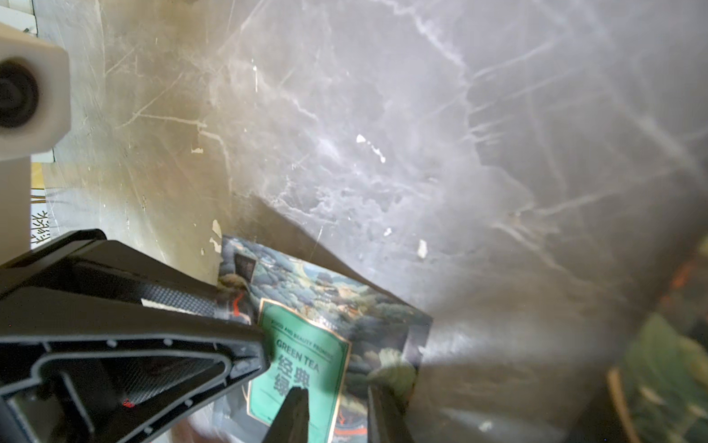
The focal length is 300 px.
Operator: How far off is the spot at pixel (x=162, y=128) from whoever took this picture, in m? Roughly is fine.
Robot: Around 0.18 meters.
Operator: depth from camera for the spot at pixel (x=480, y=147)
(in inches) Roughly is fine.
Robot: Around 3 inches.
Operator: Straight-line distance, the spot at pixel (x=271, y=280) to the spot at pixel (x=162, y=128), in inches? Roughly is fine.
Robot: Around 5 inches.
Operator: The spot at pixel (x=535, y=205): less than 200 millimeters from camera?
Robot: Yes.
